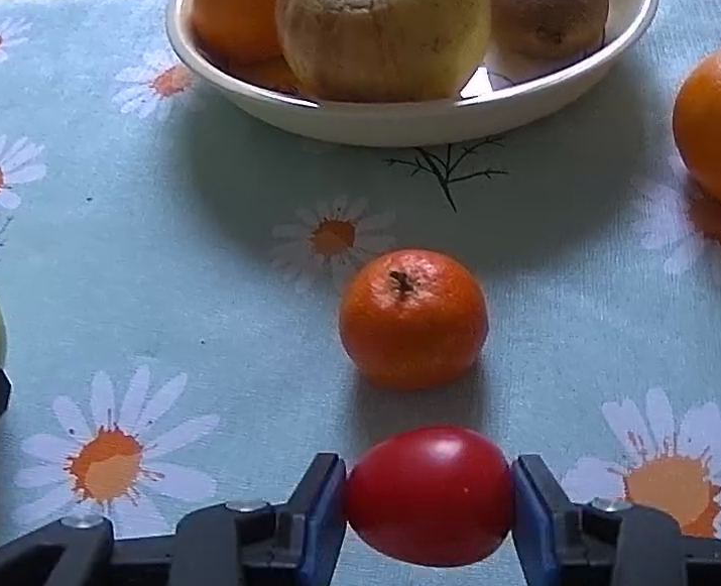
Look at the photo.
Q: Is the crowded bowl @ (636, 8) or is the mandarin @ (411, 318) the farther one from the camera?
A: the crowded bowl
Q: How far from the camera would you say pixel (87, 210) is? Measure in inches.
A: 10.6 inches
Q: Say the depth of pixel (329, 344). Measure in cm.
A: 21.9 centimeters
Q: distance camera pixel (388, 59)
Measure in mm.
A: 224 millimeters
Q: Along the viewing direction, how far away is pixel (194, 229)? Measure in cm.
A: 25.5 centimeters
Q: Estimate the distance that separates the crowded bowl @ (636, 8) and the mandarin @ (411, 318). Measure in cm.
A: 16.3 centimeters
